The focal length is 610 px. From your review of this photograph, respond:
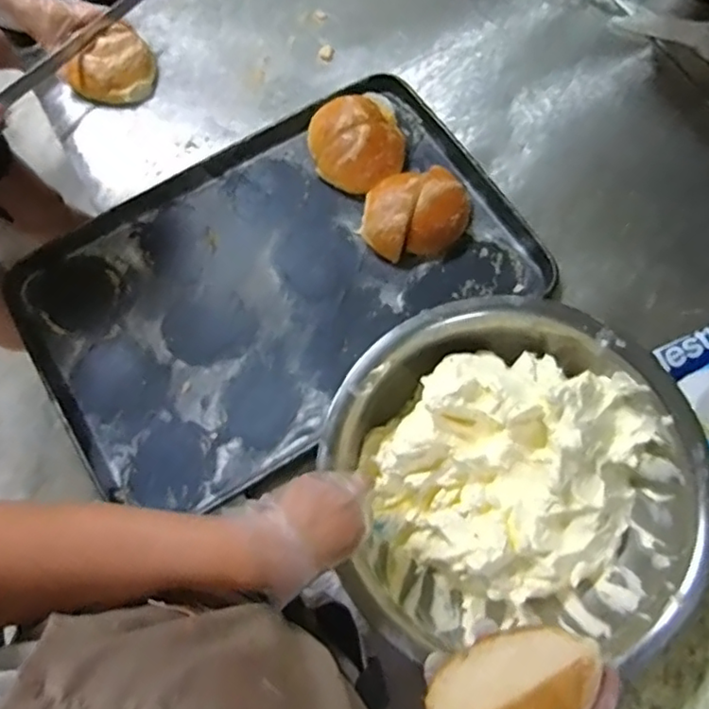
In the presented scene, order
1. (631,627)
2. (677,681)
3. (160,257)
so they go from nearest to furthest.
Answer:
(631,627) < (677,681) < (160,257)

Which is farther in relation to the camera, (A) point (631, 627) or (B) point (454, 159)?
(B) point (454, 159)

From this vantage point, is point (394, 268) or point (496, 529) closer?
point (496, 529)

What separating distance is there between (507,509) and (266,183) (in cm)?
52.1

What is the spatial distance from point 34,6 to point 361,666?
90.5cm

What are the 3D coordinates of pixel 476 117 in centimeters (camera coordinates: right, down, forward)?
(16.9, -32.8, 84.1)

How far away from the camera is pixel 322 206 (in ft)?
2.69

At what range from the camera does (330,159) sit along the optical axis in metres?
0.80

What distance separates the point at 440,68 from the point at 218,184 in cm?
35.8

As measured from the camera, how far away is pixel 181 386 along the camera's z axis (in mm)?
744

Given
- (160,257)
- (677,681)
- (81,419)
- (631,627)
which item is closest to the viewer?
(631,627)

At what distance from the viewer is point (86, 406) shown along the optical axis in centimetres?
73.2

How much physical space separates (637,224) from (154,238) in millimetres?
639

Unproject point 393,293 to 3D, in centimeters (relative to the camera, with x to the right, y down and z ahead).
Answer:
(5.0, -7.8, 77.9)

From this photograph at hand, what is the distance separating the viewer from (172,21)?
0.94 meters

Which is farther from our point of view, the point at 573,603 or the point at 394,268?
the point at 394,268

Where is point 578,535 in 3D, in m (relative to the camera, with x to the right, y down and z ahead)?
(0.229, 0.185, 0.623)

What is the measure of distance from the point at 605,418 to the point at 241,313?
44.8 cm

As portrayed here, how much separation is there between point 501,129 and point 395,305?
296 millimetres

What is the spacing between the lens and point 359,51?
0.90 metres

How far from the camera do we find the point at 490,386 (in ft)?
2.08

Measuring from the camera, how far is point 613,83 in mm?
844

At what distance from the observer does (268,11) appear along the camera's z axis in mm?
932
